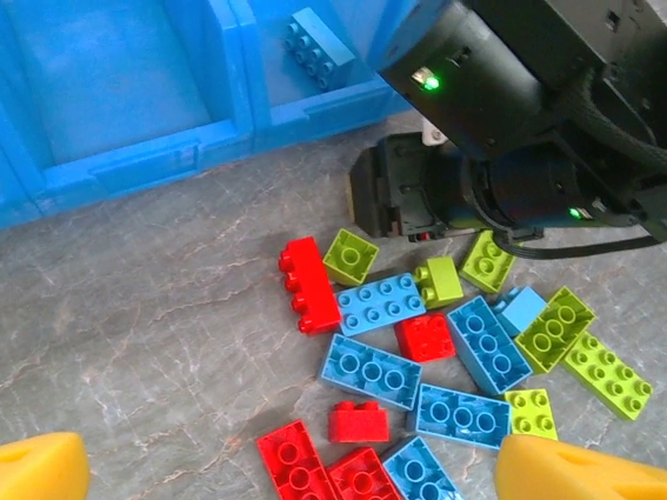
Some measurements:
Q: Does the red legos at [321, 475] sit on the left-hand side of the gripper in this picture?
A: no
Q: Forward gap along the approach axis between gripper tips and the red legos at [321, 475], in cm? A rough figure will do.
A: Looking down the gripper's axis, the fingertips are behind the red legos at [321, 475] by 14 centimetres.
